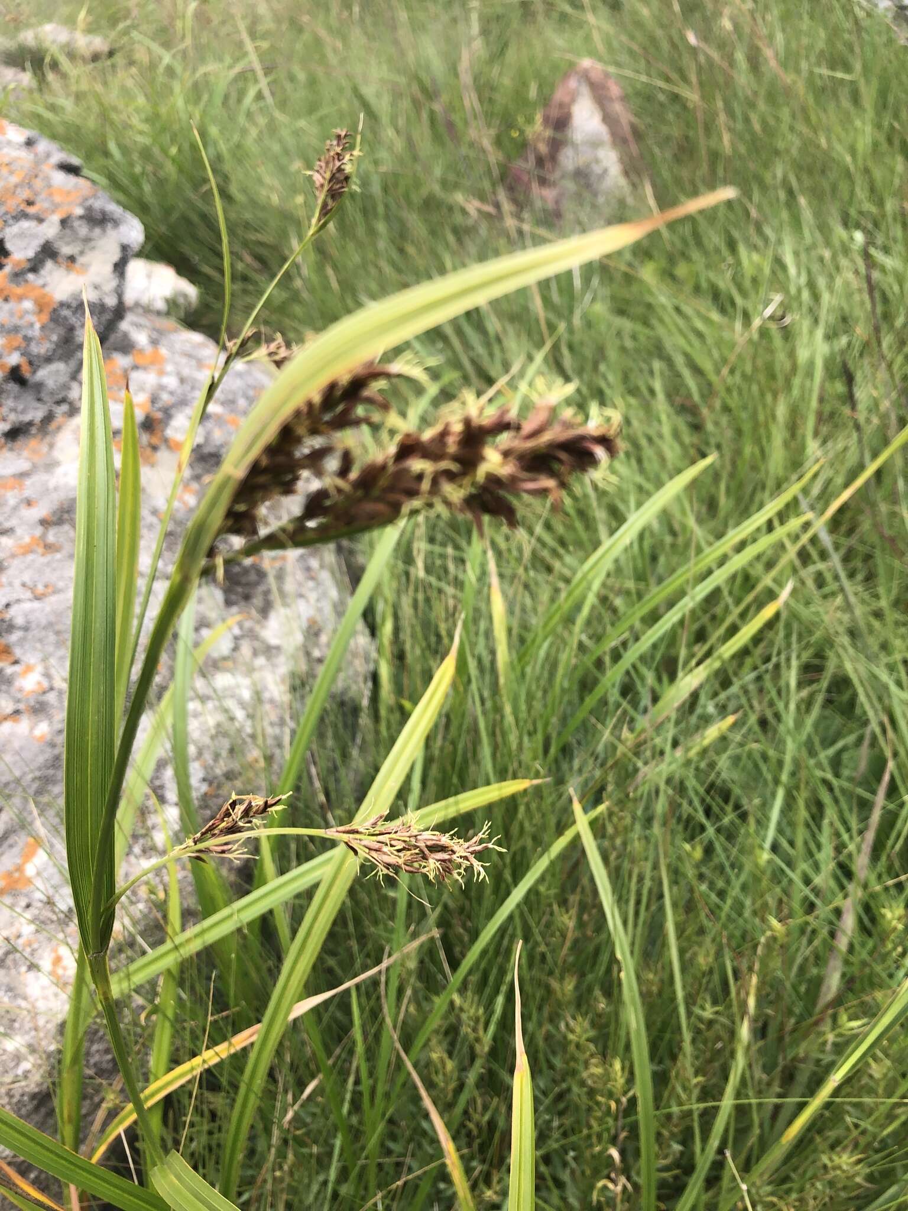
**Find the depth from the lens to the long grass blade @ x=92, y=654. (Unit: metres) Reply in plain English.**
The camera is 0.41 metres from the long grass blade @ x=92, y=654.

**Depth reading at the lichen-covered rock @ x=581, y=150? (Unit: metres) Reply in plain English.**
It's roughly 1.88 metres from the lens.

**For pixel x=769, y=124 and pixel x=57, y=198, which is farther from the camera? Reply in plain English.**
I think pixel x=769, y=124.

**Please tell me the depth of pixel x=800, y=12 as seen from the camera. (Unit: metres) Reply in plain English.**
1.70 metres from the camera.

